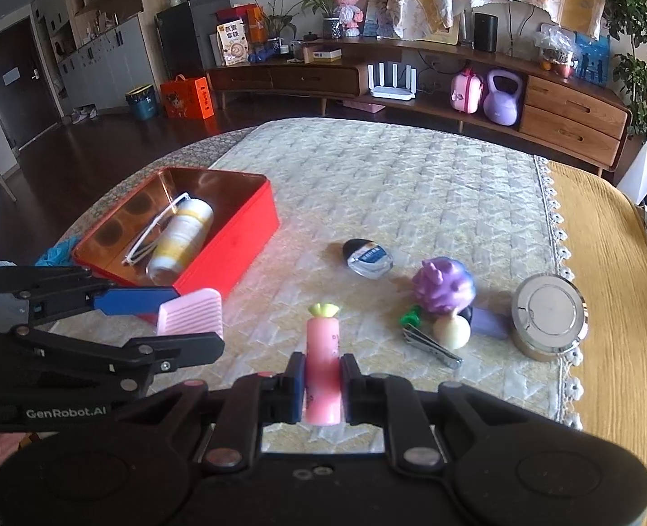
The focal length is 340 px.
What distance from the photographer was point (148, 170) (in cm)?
57.3

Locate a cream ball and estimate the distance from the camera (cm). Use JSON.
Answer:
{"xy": [453, 330], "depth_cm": 24.5}

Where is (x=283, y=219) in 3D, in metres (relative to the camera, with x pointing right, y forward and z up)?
(-0.048, 0.401, 0.052)

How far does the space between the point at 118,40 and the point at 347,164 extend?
321.2 cm

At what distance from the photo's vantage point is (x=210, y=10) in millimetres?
1772

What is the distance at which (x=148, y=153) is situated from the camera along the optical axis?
6.177 ft

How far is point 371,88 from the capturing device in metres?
1.665

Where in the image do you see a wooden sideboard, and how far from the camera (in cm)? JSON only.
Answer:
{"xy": [571, 109], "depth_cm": 106.1}

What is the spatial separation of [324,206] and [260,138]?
24.6 cm

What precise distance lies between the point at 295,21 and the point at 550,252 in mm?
2193

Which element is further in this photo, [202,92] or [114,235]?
[202,92]

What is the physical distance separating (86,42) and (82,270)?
4.292m

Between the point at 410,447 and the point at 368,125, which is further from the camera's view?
the point at 368,125

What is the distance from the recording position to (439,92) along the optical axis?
5.374 ft

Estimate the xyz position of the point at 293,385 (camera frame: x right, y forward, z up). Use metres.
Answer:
(-0.010, 0.102, -0.039)

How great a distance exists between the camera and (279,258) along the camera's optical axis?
35.4 centimetres

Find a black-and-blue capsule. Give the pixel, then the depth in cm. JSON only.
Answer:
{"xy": [368, 255], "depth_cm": 32.2}

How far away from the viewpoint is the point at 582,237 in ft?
1.113

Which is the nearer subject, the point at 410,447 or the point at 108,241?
the point at 410,447

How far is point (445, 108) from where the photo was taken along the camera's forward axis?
4.893 ft

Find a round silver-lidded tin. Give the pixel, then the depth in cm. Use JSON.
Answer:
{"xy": [548, 317], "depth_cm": 23.1}
